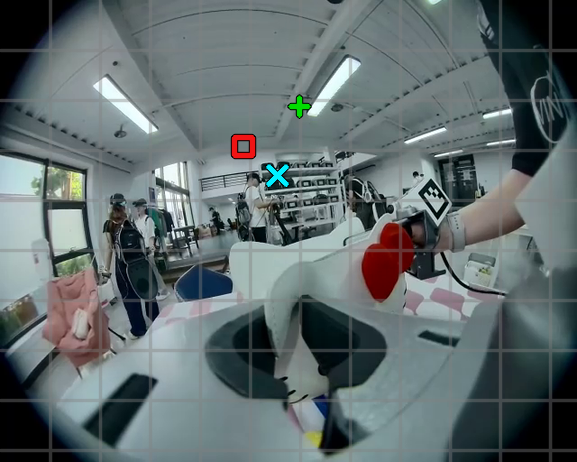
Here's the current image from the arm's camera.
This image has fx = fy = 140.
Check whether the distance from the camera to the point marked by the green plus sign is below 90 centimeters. no
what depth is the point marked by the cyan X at Somewhere near 295 centimeters.
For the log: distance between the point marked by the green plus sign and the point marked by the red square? Roughly 161 centimeters in a straight line.
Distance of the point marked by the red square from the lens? 294 centimeters.
